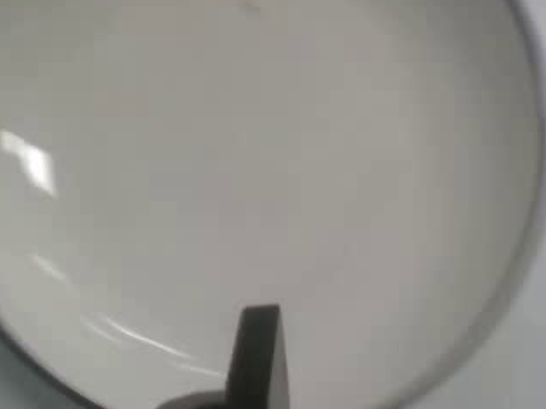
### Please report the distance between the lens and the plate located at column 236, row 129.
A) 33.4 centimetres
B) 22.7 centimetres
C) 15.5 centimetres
A

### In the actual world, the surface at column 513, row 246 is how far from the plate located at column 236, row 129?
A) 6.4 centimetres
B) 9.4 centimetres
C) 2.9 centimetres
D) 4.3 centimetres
B

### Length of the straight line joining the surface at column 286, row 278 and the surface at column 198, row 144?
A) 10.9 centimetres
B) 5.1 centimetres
B

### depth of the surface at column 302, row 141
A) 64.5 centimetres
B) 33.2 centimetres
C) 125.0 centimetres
B

